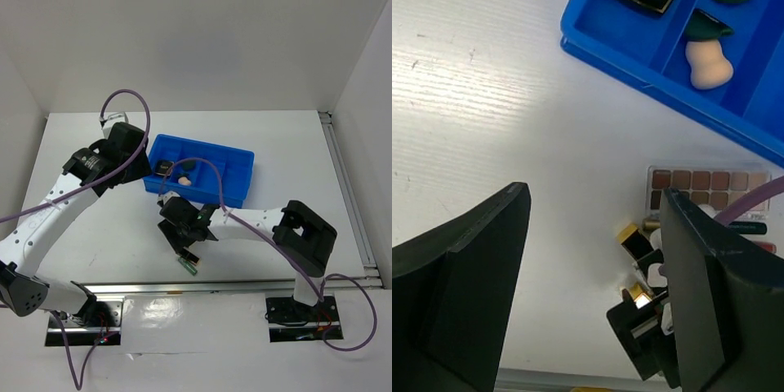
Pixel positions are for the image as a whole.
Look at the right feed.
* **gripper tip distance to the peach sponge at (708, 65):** 26.0 centimeters.
